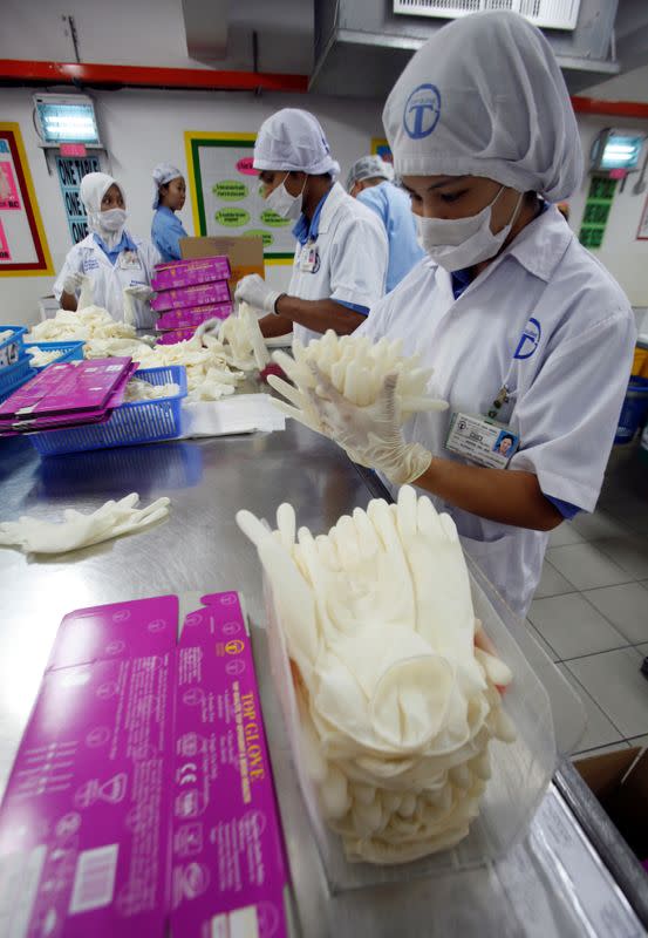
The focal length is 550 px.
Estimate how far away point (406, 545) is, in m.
0.45
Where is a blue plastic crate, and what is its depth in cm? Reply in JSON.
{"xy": [123, 421], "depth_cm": 90.2}
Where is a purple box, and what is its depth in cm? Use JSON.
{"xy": [191, 272], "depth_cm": 154.4}
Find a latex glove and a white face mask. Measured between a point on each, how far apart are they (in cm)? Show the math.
Latex glove: pixel (369, 430), depth: about 62.1 cm
White face mask: pixel (463, 237), depth: about 64.5 cm
Gap across the image: about 25.4 cm
Depth gap = 64.5 - 62.1 = 2.4 cm
Straight-line distance = sqrt(gap across the image^2 + depth gap^2) = sqrt(25.4^2 + 2.4^2) = 25.5 cm
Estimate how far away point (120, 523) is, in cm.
71.0
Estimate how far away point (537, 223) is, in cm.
64.3
